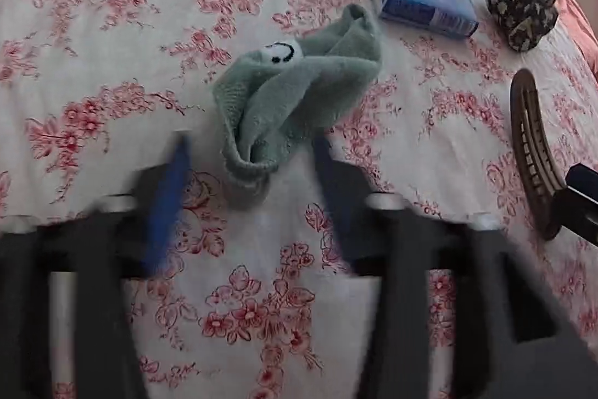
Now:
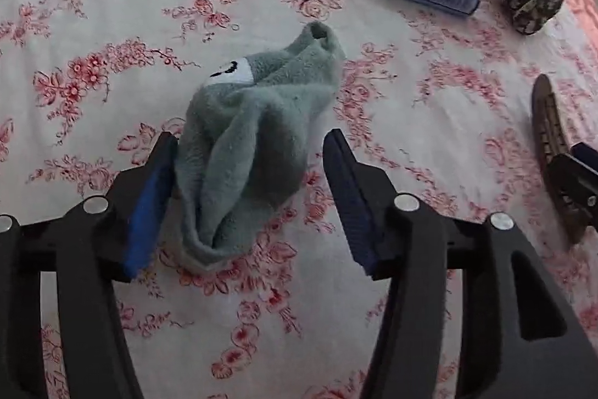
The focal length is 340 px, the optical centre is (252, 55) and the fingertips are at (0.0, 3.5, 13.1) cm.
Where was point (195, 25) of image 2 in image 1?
[194, 63]
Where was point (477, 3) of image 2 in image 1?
[476, 25]
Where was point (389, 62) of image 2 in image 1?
[393, 94]
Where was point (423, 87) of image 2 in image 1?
[427, 118]
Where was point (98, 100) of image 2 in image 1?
[98, 150]
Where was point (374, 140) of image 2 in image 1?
[383, 178]
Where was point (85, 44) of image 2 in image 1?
[78, 87]
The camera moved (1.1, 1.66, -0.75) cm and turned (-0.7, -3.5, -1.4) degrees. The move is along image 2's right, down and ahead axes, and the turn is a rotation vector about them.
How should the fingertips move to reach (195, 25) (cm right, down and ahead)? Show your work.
In image 1: (194, 63)
Lens distortion: small
Corrected for the turn = (194, 63) rotated by (0.7, 3.5, 1.4) degrees = (215, 58)
Disparity in y = 58 − 25 = 33 px
Pixels from centre = 58 − 55 = 3 px
Depth = (focal length × move down − pixels from centre × move ahead) / disparity = (340 × 1.66 − 3 × (-0.75)) / 33 = (564.4 − (-2.25)) / 33 = 566.65 / 33 = 17.2 cm
Right of the camera = (x − centre x) × depth / focal length = (195 − 252) × 17.2 / 340 = -2.9 cm
Down from the camera = (y − centre y) × depth / focal length = (25 − 55) × 17.2 / 340 = -1.5 cm
Offset = (right, down, depth) − fingertips = (-2.9, -1.5, 17.2) − (0.0, 3.5, 13.1) = (-2.9, -5.0, 4.1) cm
Between the fingers? no
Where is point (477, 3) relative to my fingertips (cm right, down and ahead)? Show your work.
In image 1: (476, 25)
Lens distortion: significant, but it mostly cancels in the depth
Corrected for the turn = (476, 25) rotated by (0.7, 3.5, 1.4) degrees = (508, 25)
Disparity in x = 508 − 477 = 31 px
Pixels from centre = 508 − 252 = 256 px
Depth = (focal length × move right − pixels from centre × move ahead) / disparity = (340 × 1.1 − 256 × (-0.75)) / 31 = (374 − (-192)) / 31 = 566 / 31 = 18.3 cm
Right of the camera ≈ 14.6 cm
Down from the camera ≈ -3.4 cm
Offset = (right, down, depth) − fingertips = (14.6, -3.4, 18.3) − (0.0, 3.5, 13.1) = (14.6, -6.9, 5.2) cm
Between the fingers? no
